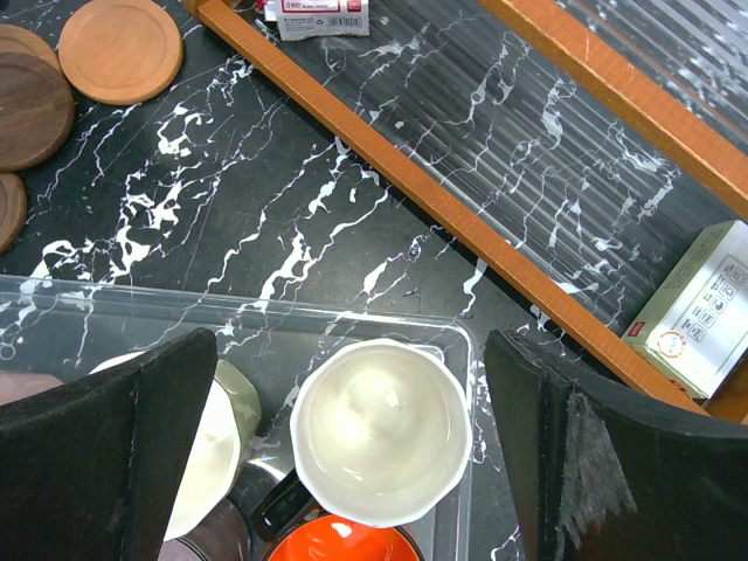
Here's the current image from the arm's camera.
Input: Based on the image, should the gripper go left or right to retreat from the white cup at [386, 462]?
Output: Left
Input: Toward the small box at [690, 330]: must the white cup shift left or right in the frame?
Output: Right
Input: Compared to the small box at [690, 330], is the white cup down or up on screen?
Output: Down
